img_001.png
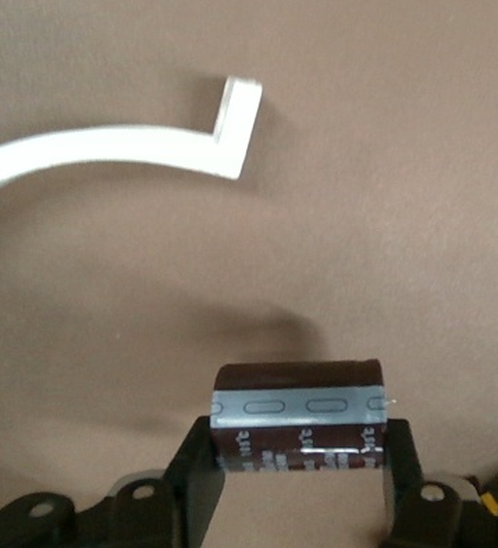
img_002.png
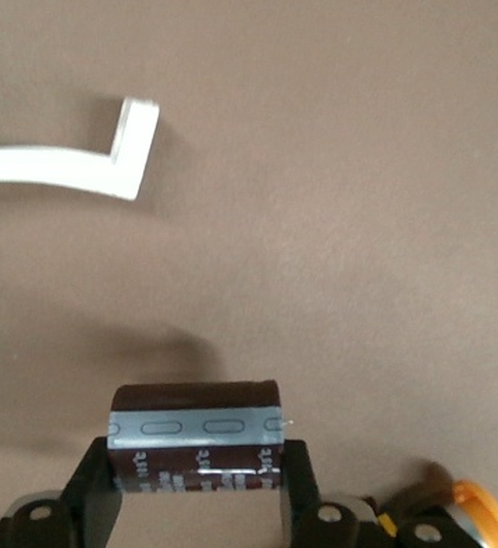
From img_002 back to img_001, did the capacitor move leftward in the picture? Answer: no
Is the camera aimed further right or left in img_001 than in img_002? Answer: left
